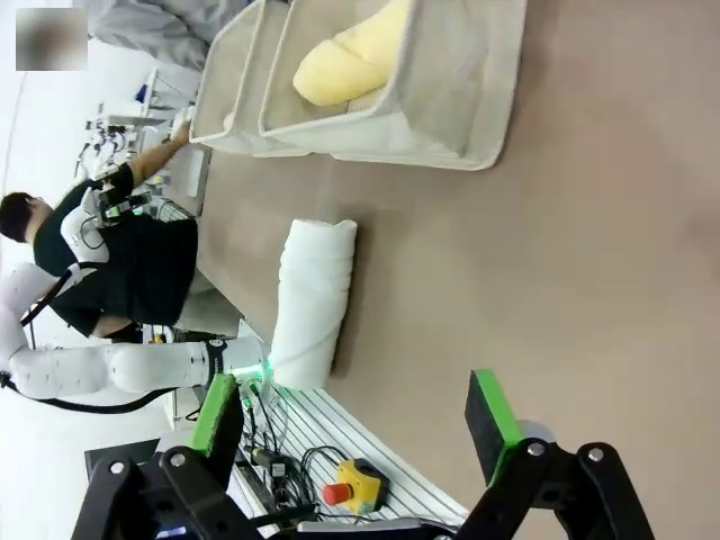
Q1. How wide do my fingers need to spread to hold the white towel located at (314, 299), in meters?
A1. It measures about 0.083 meters.

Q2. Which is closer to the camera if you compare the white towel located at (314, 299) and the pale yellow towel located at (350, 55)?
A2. The pale yellow towel, I think.

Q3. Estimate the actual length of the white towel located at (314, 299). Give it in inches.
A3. I'd say 8.1 inches.

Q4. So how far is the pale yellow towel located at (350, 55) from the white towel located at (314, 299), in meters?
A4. Roughly 0.281 meters in a straight line.

